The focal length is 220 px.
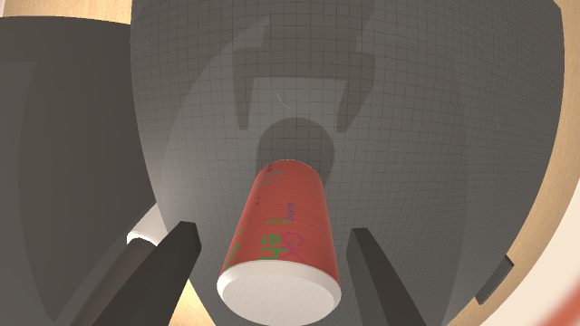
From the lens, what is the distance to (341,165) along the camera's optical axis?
19.3 cm

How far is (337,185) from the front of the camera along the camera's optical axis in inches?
7.94

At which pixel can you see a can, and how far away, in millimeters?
(283, 251), 90 millimeters

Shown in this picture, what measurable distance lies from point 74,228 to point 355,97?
0.619 m

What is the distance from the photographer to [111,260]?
416 mm

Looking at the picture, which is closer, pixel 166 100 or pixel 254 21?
pixel 254 21

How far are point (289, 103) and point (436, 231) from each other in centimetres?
24.0

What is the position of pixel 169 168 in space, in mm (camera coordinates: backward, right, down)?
(-203, -127, 6)

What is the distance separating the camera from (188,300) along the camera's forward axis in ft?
5.922

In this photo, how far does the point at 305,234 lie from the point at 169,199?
0.187 meters

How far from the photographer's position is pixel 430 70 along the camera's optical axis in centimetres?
15.3

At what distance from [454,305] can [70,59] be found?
1065 millimetres

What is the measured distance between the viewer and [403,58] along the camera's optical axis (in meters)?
0.152

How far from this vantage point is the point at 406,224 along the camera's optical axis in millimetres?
219

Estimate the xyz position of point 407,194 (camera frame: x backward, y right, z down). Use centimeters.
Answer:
(-20.3, 12.4, 3.3)

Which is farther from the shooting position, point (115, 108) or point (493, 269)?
point (115, 108)

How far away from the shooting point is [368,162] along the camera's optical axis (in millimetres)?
191

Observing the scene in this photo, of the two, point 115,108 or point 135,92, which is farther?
point 115,108
